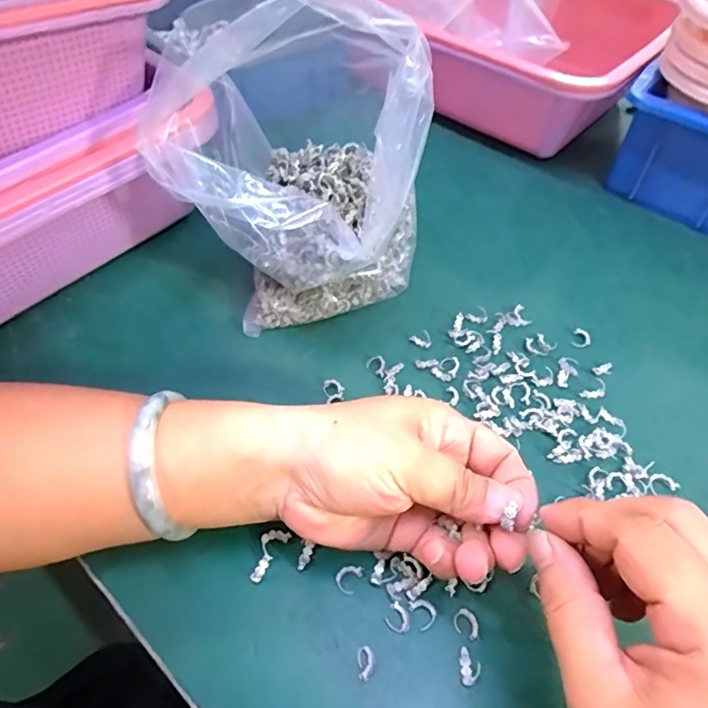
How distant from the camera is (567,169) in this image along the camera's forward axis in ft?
1.56

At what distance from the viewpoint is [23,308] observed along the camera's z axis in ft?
1.14

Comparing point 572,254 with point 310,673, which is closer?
point 310,673

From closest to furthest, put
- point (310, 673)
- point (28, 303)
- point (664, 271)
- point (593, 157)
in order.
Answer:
point (310, 673), point (28, 303), point (664, 271), point (593, 157)

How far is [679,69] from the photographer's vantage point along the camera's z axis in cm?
37.6

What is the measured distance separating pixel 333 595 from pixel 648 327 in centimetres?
27.2

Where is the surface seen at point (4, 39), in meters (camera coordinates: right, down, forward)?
(-0.165, -0.148, 0.240)

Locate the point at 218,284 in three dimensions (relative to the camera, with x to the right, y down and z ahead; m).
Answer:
(-0.099, -0.051, 0.377)

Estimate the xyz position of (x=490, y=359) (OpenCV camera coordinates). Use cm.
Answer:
(8.8, 0.3, 33.5)

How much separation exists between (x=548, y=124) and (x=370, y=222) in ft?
0.74

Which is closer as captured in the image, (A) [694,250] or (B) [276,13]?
(B) [276,13]

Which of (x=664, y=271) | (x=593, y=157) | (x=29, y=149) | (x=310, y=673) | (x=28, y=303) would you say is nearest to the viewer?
(x=310, y=673)

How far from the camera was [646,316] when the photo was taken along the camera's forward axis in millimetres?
364

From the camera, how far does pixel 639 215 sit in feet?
1.42

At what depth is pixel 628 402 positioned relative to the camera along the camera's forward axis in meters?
0.32

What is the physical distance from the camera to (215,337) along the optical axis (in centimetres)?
34.7

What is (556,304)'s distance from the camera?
0.37 metres

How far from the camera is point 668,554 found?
163mm

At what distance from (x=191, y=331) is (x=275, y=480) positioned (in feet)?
0.54

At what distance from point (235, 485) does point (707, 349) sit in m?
0.32

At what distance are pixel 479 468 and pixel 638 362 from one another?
0.17 m

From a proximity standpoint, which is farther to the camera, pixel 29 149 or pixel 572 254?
pixel 572 254

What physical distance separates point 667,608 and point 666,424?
0.18 m
